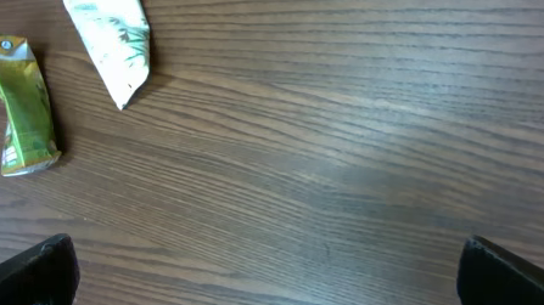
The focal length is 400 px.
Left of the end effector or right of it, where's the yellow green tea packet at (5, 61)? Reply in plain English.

Left.

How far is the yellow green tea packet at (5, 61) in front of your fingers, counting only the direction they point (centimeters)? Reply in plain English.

About 28.9 cm.

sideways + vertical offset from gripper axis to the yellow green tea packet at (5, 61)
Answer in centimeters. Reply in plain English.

It's 25.2 cm to the left and 4.0 cm down in the gripper's frame.

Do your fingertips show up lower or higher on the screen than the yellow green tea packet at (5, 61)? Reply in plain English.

The fingertips are lower in the 2D image.

